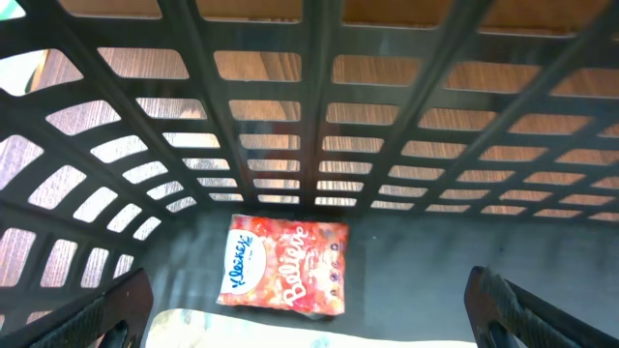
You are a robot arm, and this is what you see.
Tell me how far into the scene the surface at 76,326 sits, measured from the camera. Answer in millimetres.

66 millimetres

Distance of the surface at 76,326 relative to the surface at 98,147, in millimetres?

86 millimetres

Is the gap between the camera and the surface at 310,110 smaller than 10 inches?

yes

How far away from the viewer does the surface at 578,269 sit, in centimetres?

21 centimetres

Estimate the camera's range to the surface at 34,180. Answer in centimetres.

12 centimetres

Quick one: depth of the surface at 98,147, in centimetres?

13 centimetres

